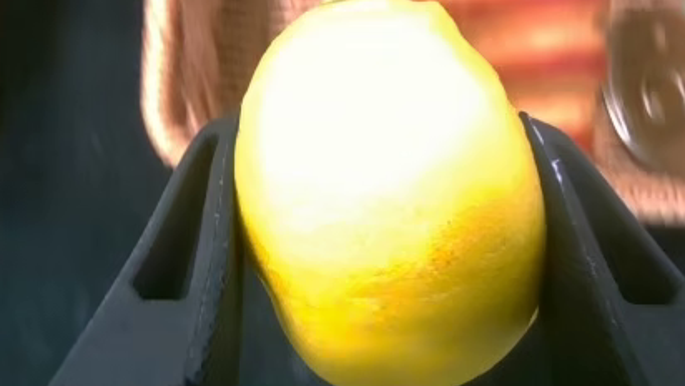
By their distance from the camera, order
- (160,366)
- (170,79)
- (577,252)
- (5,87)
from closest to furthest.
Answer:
(160,366) < (577,252) < (170,79) < (5,87)

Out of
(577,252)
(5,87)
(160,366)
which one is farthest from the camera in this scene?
(5,87)

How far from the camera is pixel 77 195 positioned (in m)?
0.231

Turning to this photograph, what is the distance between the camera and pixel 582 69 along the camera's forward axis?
0.602ft

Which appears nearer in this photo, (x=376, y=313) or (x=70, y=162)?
(x=376, y=313)

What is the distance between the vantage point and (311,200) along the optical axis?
3.87 inches

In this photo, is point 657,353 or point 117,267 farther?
point 117,267

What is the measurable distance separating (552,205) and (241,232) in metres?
0.063

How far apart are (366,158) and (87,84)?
0.575 feet

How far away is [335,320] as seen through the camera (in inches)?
3.99

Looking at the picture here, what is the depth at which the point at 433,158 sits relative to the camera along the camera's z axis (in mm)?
96

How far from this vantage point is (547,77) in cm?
18.3

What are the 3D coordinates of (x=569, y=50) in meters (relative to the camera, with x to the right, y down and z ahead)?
(0.077, -0.048, 0.180)

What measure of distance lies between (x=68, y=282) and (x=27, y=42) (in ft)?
0.340

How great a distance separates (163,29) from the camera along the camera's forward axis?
15.6 cm

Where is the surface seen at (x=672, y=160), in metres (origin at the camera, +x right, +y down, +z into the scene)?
(0.124, -0.012, 0.201)

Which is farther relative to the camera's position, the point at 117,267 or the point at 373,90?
the point at 117,267

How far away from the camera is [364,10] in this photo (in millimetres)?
111

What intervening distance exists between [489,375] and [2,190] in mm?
229

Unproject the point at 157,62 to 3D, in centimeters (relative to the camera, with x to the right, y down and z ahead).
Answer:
(-5.5, -3.9, 15.7)

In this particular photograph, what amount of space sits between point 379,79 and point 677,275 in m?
0.064

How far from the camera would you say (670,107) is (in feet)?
0.637

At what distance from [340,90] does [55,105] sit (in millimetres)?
175
